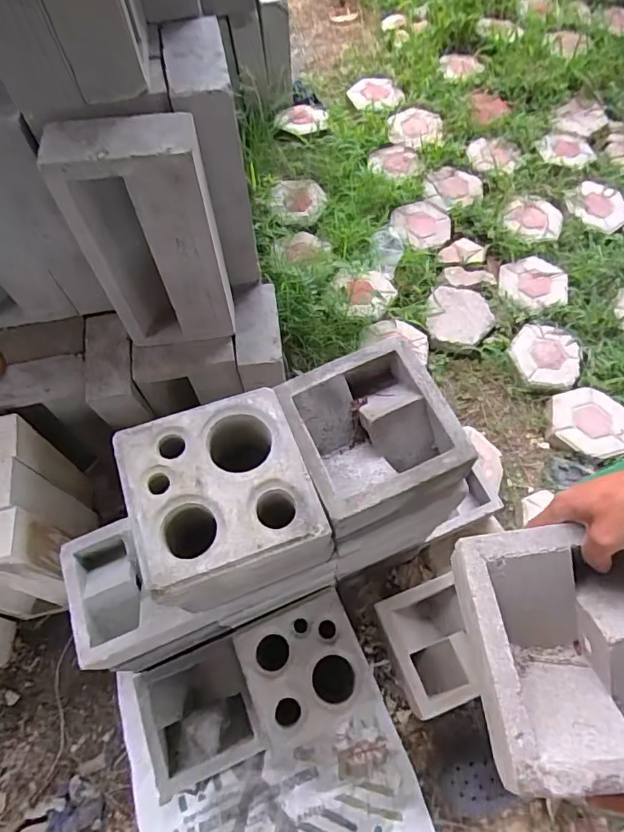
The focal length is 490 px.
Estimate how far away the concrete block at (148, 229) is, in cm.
81.3
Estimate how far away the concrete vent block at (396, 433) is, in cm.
65.4
